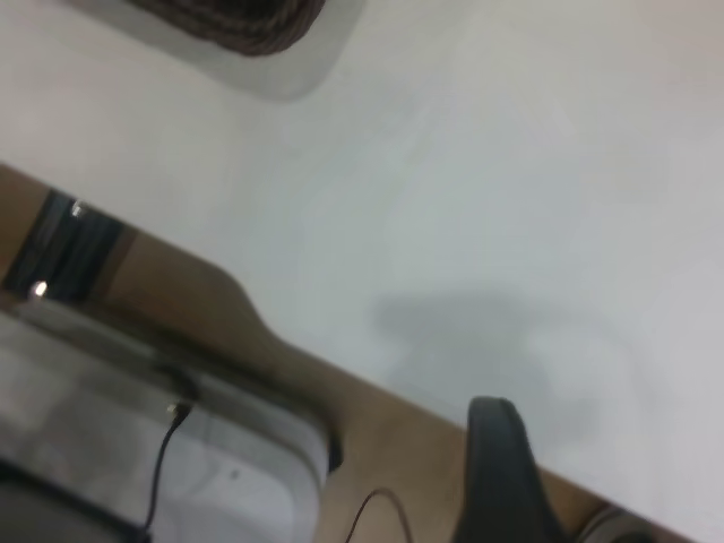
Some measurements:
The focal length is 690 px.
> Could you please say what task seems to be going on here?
No clear task can be made out, as the gripper just appears to be near a mostly empty white surface.
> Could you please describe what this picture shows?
A blurry, tilted view shows a mostly bare white surface with a dark brown, ridged object at its top edge, a brown area below it, a pale grey rounded object with a thin dark cable at the lower left, and a dark finger-like shape at the bottom.
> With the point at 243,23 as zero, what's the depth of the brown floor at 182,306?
With the point at 243,23 set to zero depth, the brown floor at 182,306 sits at 95.0 centimeters.
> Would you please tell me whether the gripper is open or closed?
Unclear from this view
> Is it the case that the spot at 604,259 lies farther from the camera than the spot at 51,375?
no
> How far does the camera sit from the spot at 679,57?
The spot at 679,57 is at a depth of 44.5 centimeters.
